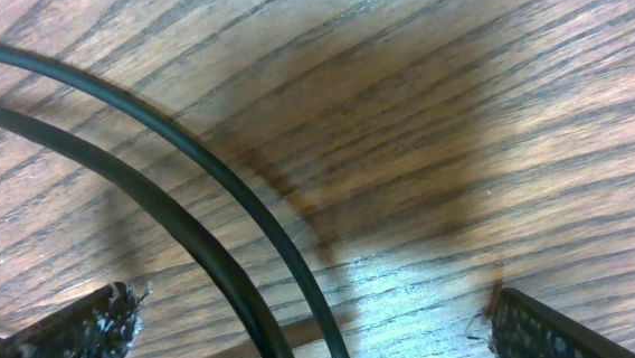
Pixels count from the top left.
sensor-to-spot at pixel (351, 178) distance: 3.6 inches.
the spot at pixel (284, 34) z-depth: 3.2 inches.
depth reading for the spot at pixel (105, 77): 3.4 inches.
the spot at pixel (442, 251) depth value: 3.8 inches.
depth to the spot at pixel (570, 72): 3.1 inches.
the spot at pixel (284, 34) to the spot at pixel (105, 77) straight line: 1.8 inches.
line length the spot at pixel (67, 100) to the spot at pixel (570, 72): 4.7 inches.
